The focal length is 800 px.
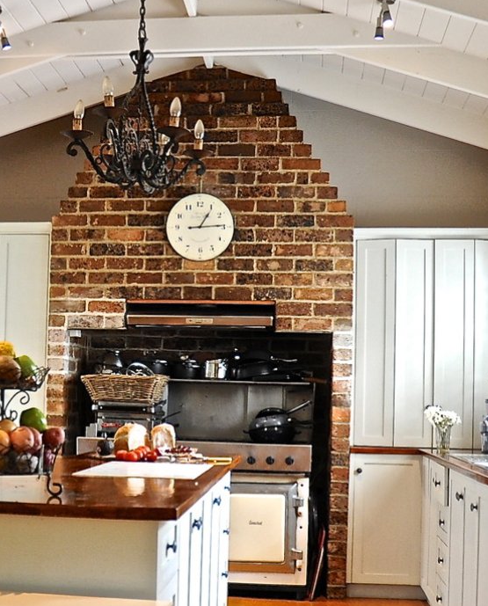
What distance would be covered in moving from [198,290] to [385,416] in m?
1.41

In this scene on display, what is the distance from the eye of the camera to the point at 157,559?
2156 mm

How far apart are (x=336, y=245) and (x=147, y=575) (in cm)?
317

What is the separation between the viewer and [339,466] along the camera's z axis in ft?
16.0

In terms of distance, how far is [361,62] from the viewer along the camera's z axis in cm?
502

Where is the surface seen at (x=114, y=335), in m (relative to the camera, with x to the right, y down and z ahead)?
(-0.89, 0.23, 5.55)

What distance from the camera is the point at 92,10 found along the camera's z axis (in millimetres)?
4595

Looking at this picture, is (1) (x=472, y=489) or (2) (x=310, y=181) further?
(2) (x=310, y=181)

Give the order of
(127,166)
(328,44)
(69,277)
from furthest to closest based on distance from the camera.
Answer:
1. (69,277)
2. (328,44)
3. (127,166)

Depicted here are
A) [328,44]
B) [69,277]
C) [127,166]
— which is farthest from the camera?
[69,277]

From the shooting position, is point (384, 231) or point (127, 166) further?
point (384, 231)

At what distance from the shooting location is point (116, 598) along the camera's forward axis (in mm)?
2114

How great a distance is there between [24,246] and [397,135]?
8.62 ft

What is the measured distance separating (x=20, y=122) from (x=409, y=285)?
2765 mm

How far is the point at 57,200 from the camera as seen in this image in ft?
19.1

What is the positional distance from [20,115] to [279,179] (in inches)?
70.4

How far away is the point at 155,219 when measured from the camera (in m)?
5.15

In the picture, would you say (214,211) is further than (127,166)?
Yes

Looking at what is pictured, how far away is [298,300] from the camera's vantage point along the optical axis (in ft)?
16.4

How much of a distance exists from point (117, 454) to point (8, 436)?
1214 mm

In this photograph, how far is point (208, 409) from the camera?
541 centimetres

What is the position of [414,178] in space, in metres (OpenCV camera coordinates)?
(1.17, -0.85, 5.54)

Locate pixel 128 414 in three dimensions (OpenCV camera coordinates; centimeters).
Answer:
(-71, 69, 494)
